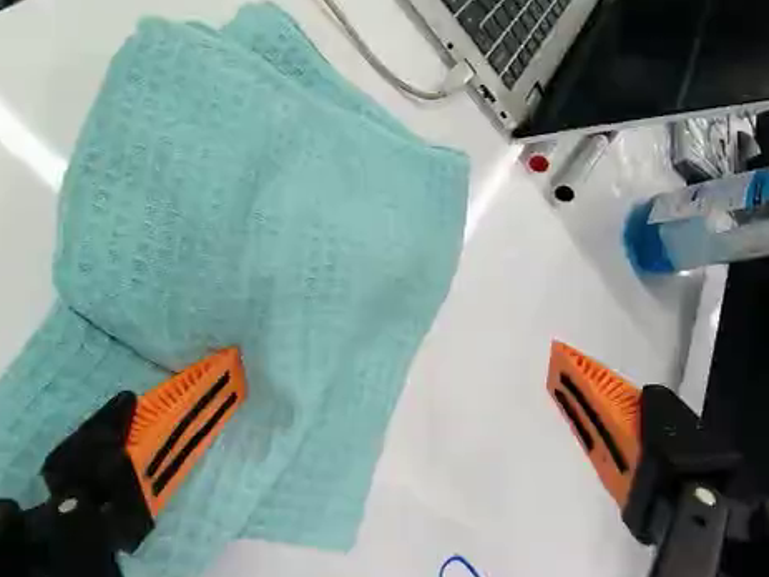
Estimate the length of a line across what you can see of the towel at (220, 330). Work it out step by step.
Physical size ≈ 15.6 cm
Endpoints: (54, 261), (394, 403)
Size in the image = sqrt((394 - 54)^2 + (403 - 261)^2) = 368 px
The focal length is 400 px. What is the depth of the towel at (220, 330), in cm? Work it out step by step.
Distance from the camera = focal length * physical size / size in the image = 400 * 15.6 / 368 = 17.0 cm
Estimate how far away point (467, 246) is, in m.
0.273
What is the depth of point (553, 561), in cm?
27.0
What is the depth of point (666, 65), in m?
0.280
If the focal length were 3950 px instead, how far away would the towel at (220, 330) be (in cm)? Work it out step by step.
Distance from the camera = focal length * physical size / size in the image = 3950 * 15.6 / 368 = 167.4 cm
